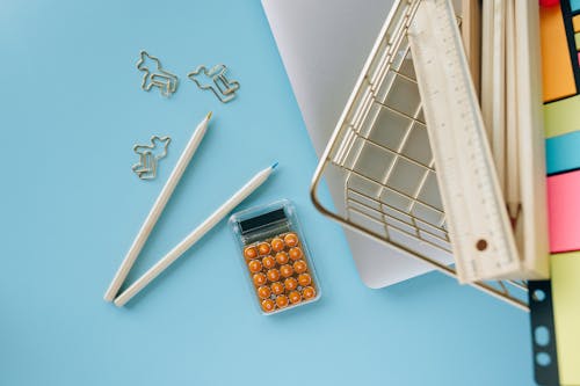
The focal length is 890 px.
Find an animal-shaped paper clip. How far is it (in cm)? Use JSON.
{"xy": [216, 81], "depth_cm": 73.1}
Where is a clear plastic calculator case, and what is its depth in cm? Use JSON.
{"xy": [275, 257], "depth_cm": 72.2}
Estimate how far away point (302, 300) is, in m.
0.721
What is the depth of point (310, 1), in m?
0.682
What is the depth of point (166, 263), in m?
0.732
